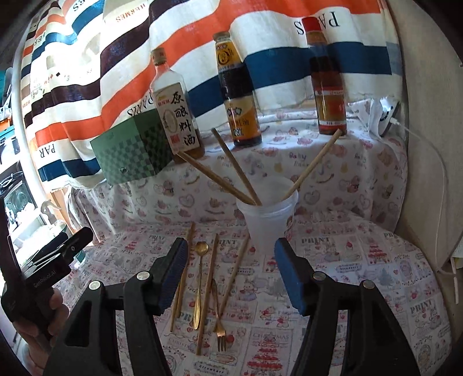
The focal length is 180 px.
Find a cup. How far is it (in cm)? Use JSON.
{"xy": [269, 222], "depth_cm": 25.2}
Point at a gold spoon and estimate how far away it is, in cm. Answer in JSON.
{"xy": [201, 247], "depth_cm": 32.8}
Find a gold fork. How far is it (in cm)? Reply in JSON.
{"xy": [220, 332], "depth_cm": 18.1}
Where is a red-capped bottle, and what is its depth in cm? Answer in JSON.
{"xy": [327, 81], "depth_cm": 24.5}
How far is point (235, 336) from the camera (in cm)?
17.3
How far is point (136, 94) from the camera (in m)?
0.368
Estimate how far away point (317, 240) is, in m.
0.285
